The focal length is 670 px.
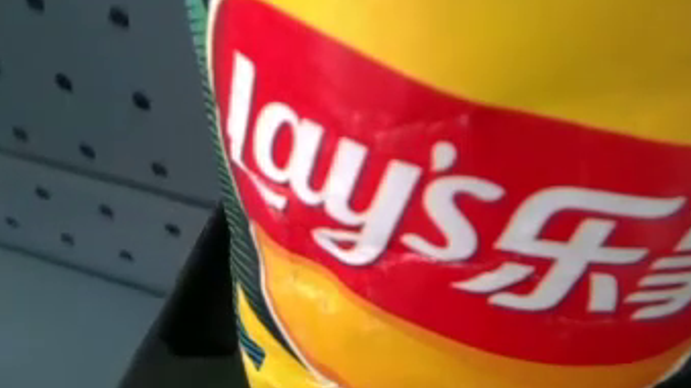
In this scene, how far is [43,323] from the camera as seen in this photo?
27.9 centimetres

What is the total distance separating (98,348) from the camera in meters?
0.268

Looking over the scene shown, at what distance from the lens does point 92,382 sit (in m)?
0.258

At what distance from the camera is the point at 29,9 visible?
174 millimetres
